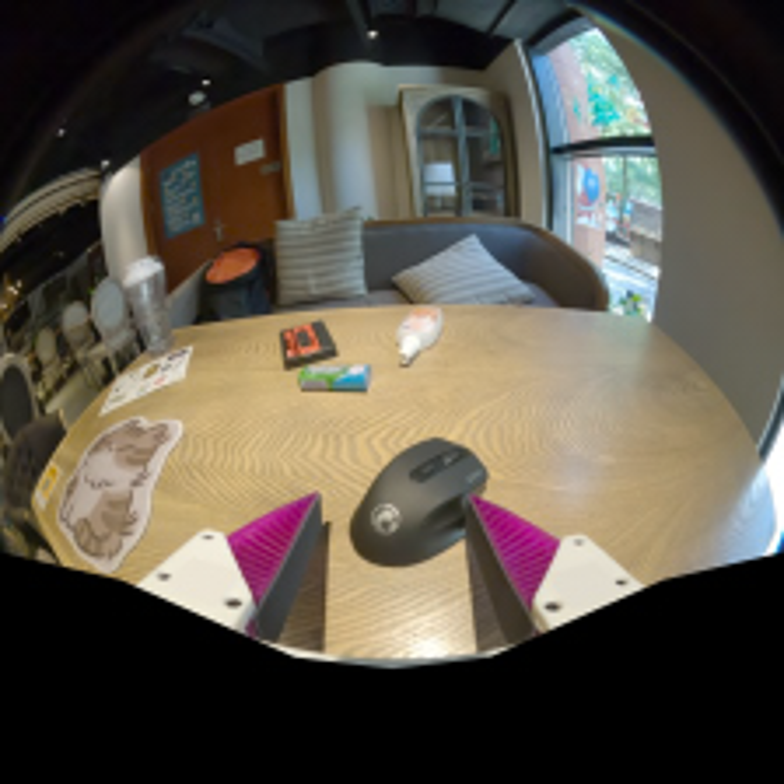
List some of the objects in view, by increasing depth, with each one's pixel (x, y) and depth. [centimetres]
black computer mouse: [414, 509]; 18.9 cm
blue green small box: [327, 376]; 36.0 cm
white glue bottle: [421, 327]; 44.1 cm
black red box: [306, 344]; 44.2 cm
clear plastic cup: [145, 288]; 44.6 cm
white sticker sheet: [173, 365]; 47.5 cm
gray sofa: [558, 274]; 109.6 cm
striped pillow: [467, 271]; 114.9 cm
black backpack: [246, 295]; 120.4 cm
striped pillow: [323, 257]; 126.6 cm

